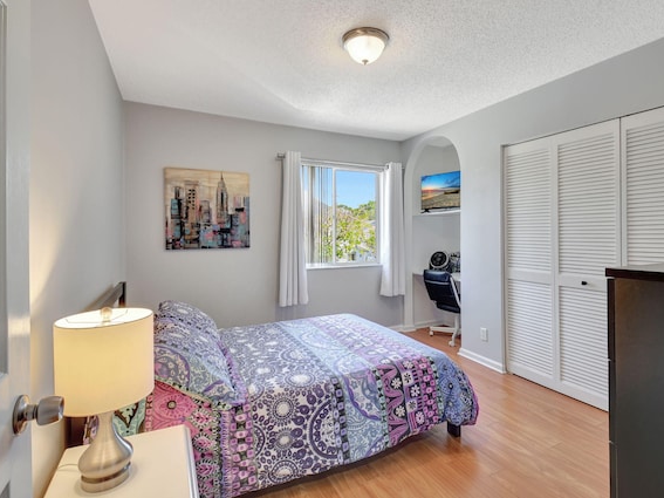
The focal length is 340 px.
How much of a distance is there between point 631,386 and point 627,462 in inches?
8.9

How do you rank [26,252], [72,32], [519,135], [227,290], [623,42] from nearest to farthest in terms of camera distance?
1. [26,252]
2. [72,32]
3. [623,42]
4. [519,135]
5. [227,290]

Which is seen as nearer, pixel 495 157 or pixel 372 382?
pixel 372 382

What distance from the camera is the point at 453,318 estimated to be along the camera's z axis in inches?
189

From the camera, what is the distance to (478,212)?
342 centimetres

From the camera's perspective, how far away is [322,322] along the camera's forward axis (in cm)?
300

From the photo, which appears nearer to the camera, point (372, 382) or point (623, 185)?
point (372, 382)

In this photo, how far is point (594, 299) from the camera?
2.52 meters

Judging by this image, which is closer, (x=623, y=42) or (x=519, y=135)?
(x=623, y=42)

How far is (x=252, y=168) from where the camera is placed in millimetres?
3626

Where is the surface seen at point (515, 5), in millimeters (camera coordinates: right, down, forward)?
(989, -1308, 1809)

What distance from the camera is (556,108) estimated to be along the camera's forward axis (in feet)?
8.83

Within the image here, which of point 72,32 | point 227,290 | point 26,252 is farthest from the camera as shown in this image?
point 227,290

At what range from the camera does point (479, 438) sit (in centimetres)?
218

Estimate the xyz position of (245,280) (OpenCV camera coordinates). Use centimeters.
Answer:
(-91, 33, 362)

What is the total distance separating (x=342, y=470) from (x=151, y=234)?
2.61 meters

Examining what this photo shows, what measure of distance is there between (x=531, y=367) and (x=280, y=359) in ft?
7.46

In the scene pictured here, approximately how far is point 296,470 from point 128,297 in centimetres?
238

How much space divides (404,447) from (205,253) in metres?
2.49

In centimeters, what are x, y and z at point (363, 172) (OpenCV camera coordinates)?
(41, -97, 436)

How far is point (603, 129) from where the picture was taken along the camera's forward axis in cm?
244

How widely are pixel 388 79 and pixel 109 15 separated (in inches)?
72.8

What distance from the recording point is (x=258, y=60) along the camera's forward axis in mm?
2403
